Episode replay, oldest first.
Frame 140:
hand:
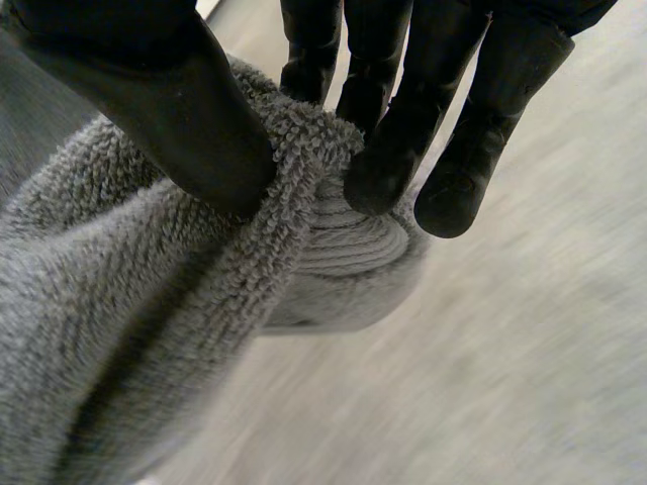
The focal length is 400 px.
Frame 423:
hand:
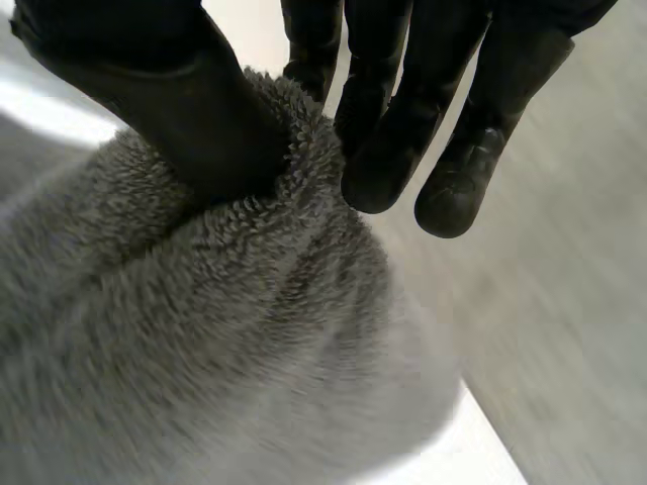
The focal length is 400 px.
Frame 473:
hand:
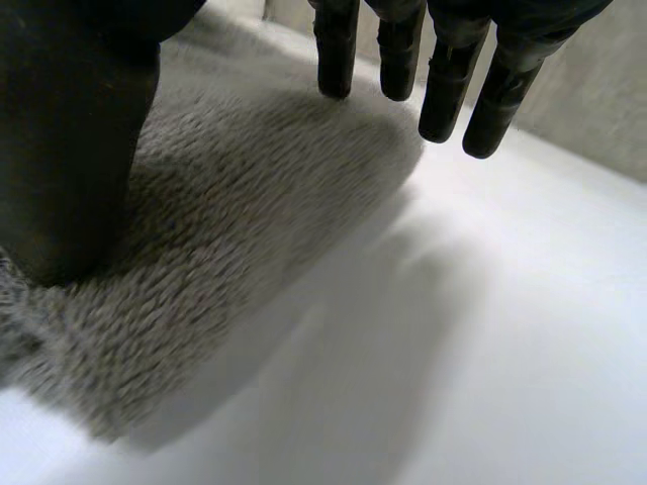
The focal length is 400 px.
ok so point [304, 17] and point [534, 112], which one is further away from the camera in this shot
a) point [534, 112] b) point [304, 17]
b

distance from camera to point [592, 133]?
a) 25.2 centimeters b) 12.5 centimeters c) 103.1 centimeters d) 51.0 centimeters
d

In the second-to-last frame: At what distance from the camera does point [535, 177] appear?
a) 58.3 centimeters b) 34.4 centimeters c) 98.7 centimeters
a

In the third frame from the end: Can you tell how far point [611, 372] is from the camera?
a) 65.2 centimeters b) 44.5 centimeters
b

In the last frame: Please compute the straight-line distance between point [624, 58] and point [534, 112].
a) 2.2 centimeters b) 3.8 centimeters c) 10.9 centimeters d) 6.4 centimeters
c

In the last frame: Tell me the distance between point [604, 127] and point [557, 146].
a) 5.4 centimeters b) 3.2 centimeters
a

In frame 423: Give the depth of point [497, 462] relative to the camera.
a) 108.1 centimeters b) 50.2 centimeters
b

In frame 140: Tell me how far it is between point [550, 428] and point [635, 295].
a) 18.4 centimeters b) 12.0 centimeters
a

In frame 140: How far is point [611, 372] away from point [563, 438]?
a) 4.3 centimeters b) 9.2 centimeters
b

